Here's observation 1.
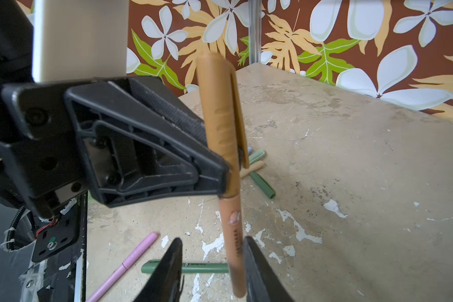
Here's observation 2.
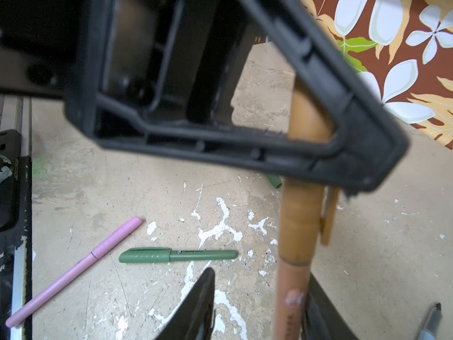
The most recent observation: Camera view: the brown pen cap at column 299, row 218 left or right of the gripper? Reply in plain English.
Right, judging by the image.

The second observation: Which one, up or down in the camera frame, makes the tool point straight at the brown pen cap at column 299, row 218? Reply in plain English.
Up.

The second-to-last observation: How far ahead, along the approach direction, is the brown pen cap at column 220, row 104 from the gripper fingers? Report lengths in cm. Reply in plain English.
Around 0.5cm forward.

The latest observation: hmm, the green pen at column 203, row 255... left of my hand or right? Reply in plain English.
Hmm, left.

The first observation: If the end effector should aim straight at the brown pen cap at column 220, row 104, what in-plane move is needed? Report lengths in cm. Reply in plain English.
That's 0.5cm to the right and 7.2cm up.

